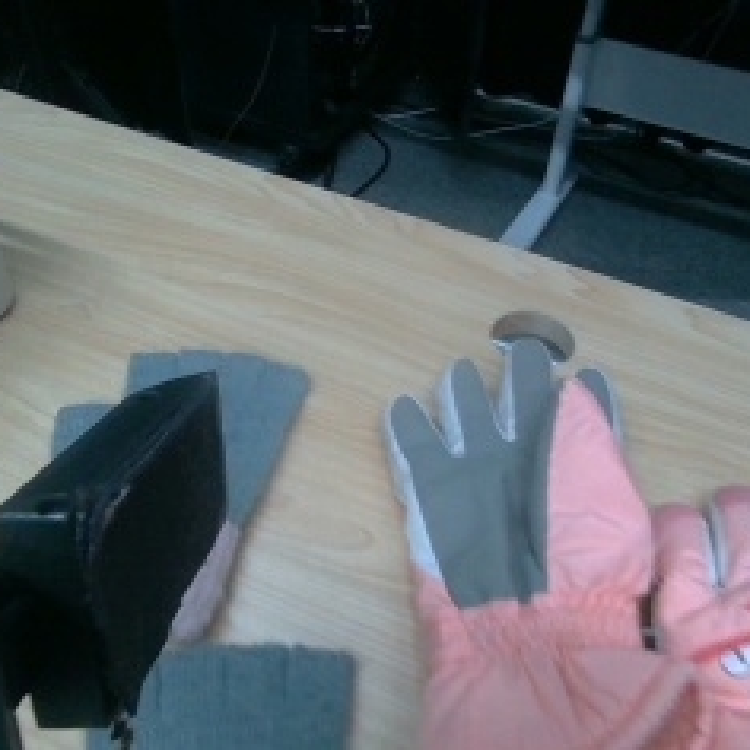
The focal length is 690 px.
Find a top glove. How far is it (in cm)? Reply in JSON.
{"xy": [529, 525], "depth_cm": 26.9}
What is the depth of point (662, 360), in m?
0.404
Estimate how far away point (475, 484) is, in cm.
28.5
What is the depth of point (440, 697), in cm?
22.5
